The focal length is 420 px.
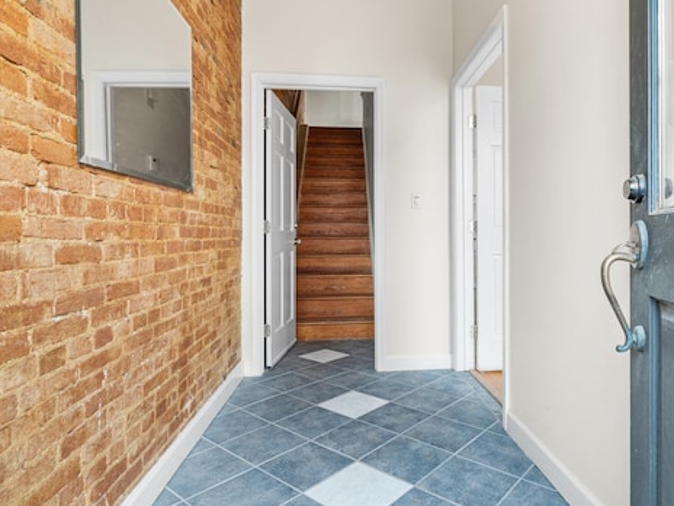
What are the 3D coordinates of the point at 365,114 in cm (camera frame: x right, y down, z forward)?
(40, -182, 542)

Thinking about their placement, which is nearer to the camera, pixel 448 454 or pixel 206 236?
pixel 448 454

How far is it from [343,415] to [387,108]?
1992 mm

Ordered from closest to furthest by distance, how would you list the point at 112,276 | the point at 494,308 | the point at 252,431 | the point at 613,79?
the point at 613,79
the point at 112,276
the point at 252,431
the point at 494,308

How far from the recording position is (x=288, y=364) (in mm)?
3112

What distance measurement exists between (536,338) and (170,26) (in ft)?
6.29

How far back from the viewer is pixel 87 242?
1.20m

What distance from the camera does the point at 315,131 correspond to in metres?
6.23

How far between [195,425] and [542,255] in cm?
169

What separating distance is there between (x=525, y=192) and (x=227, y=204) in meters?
1.67

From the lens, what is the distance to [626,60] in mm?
1045

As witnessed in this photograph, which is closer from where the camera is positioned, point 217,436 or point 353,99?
point 217,436

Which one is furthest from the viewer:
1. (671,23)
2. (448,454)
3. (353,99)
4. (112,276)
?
(353,99)

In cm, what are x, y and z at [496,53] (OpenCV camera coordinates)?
(90, -112, 222)

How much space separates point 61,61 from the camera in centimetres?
110

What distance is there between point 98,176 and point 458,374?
2356mm

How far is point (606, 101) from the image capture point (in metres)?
1.14

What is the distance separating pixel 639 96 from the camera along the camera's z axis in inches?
28.9

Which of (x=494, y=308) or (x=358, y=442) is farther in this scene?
(x=494, y=308)

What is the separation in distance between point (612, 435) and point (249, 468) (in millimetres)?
1356

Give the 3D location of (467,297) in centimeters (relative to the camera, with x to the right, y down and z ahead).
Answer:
(90, 30, 276)

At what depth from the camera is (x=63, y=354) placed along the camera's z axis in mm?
1112

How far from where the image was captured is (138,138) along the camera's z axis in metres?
1.45
